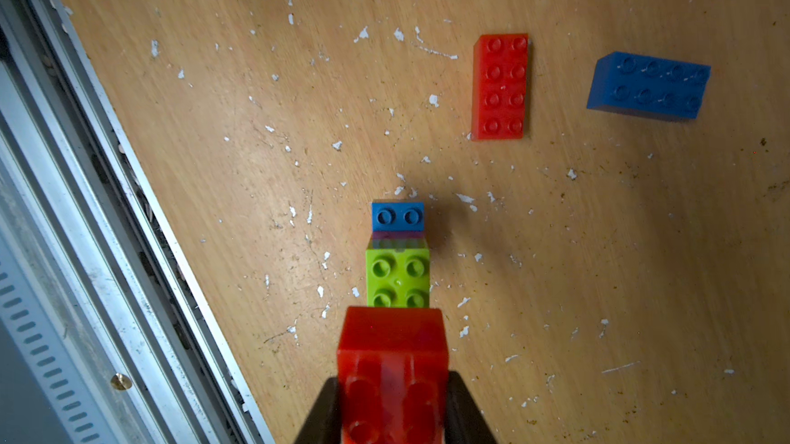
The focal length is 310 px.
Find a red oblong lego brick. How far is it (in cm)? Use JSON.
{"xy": [499, 51], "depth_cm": 19.9}
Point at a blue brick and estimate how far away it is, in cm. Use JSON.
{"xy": [647, 87], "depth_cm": 19.9}
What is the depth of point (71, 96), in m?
0.256
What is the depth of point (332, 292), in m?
0.254
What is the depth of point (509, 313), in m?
0.250
